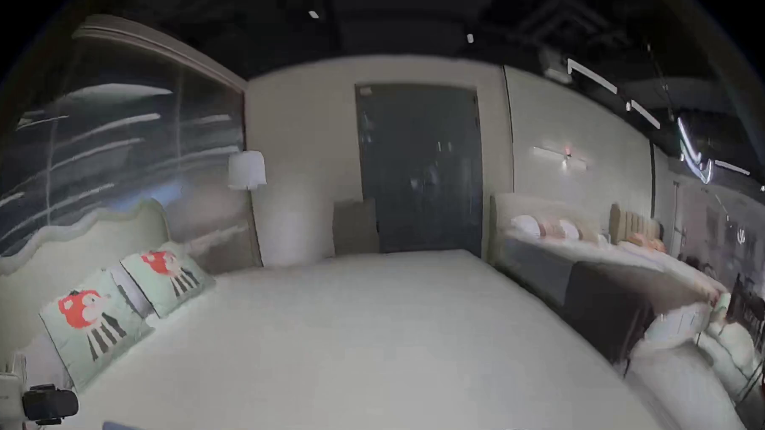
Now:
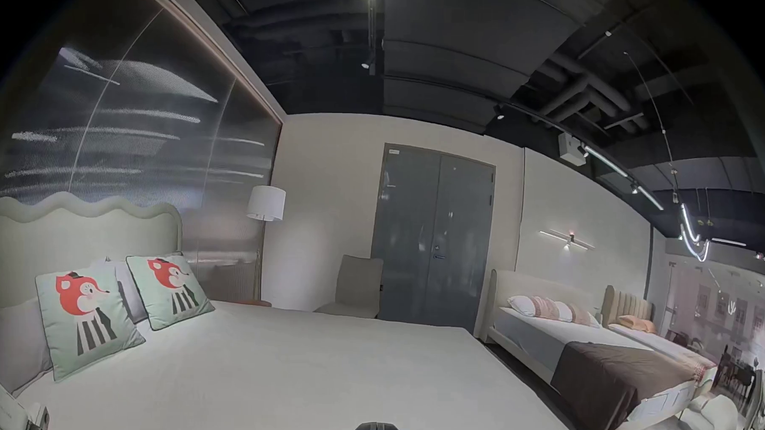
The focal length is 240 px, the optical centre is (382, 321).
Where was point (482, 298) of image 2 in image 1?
[484, 226]
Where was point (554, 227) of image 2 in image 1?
[548, 144]
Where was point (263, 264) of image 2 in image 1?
[257, 232]
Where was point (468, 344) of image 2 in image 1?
[472, 263]
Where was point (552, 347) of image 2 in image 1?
[561, 268]
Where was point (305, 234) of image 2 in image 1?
[292, 192]
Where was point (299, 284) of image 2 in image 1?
[297, 242]
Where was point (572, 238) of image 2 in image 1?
[569, 155]
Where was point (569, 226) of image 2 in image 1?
[564, 144]
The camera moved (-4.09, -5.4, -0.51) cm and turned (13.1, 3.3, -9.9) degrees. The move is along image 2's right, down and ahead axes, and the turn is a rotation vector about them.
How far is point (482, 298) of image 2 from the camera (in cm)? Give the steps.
In image 1: (484, 226)
Lens distortion: too large to triangulate
Depth ~ 294.9 cm
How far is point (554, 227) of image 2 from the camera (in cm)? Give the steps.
In image 1: (548, 144)
Lens distortion: too large to triangulate
Depth ~ 265.7 cm
